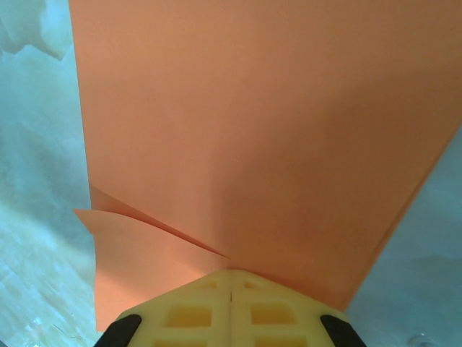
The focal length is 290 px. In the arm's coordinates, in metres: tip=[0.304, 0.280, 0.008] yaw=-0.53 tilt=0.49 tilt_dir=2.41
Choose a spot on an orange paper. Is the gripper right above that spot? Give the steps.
Orange paper: at (276, 130)
Where the gripper would land: (233, 284)
Gap right in the image ≈ 0.013 m
Gap up in the image ≈ 0.051 m
Image right, in the arm's axes = (cos(yaw), sin(yaw)) = (cos(-0.53), sin(-0.53)) = (0.863, -0.506)
Image up, in the arm's axes = (-sin(yaw), cos(yaw)) = (0.506, 0.863)
Move = gap right * image right + gap up * image up = 0.013 * (0.863, -0.506) + 0.051 * (0.506, 0.863) = (0.037, 0.037) m
Target = tip + move = (0.304, 0.280) + (0.037, 0.037) = (0.341, 0.317) m
Length of the move = sqrt(0.037^2 + 0.037^2) = 0.052 m
Lined up (within 0.02 m)? 0.052 >= 0.02, so no
